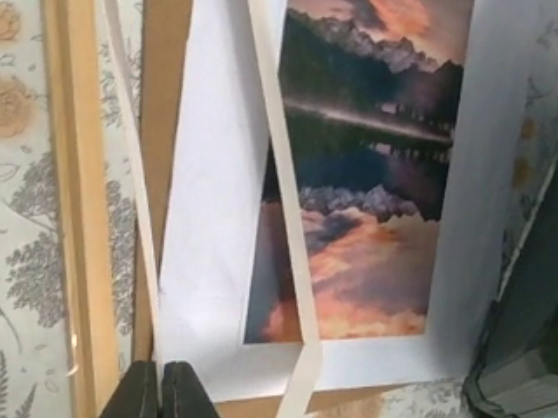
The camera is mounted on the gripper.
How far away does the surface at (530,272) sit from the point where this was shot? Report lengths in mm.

610

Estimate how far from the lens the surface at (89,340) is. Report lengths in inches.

15

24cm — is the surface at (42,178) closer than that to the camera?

no

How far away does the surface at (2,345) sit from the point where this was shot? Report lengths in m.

0.36

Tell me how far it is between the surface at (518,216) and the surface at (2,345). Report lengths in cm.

50

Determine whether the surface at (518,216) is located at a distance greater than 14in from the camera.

yes

